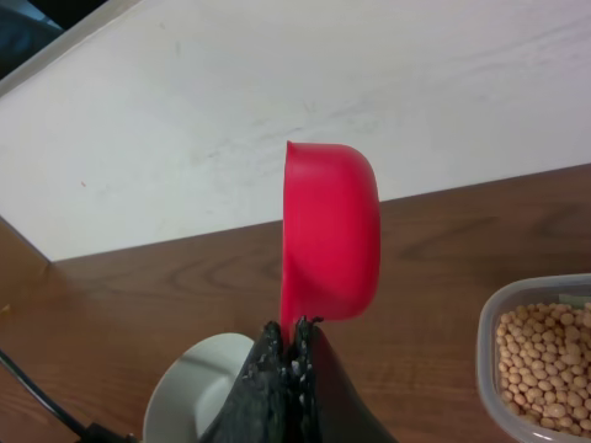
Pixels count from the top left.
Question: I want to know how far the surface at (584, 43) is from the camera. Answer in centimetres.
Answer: 38.7 cm.

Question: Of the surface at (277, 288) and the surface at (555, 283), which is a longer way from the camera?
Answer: The surface at (277, 288).

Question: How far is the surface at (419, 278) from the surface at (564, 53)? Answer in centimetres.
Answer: 26.3 cm.

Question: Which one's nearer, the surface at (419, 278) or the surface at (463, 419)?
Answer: The surface at (463, 419).

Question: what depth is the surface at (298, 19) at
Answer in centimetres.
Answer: 43.8 cm.

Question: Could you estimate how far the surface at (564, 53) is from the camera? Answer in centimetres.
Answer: 39.6 cm.

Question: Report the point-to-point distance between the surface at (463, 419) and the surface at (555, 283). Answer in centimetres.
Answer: 12.3 cm.

